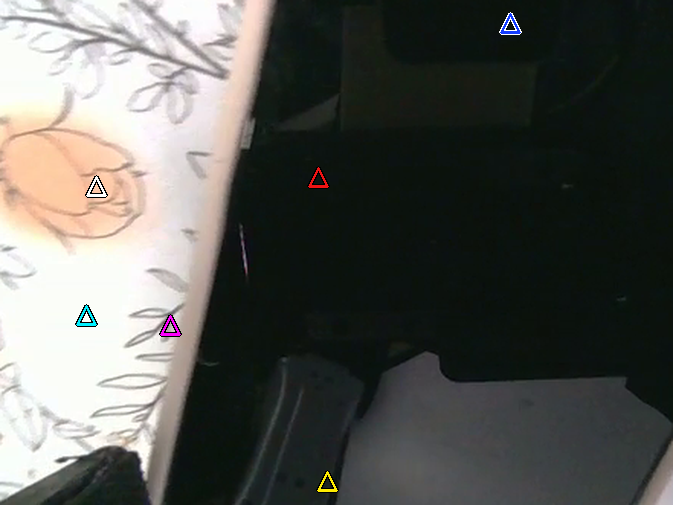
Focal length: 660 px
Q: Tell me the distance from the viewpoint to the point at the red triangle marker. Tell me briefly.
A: About 3.7 in from the camera.
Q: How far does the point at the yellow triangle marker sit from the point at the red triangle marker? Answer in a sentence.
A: They're about 2.1 in apart.
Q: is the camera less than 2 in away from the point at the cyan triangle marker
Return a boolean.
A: False
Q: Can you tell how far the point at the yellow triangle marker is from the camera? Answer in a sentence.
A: I'd say 4.5 in.
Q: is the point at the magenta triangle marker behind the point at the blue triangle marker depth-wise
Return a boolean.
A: True
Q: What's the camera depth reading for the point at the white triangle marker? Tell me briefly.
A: Maybe 3.9 in.
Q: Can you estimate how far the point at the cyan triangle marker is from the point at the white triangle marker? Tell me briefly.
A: Around 0.8 in, point to point.
